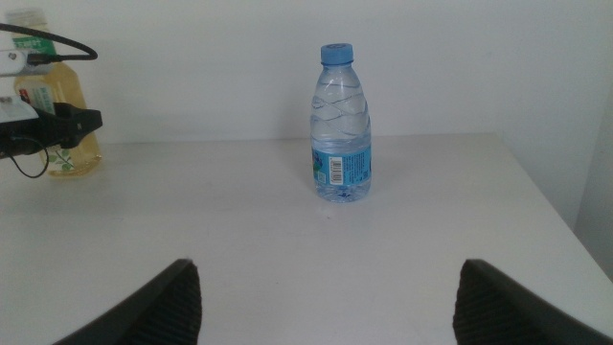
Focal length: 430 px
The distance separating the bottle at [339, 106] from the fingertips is 34.2 cm.
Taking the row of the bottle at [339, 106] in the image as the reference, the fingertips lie below it.
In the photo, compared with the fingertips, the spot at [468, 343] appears lower.
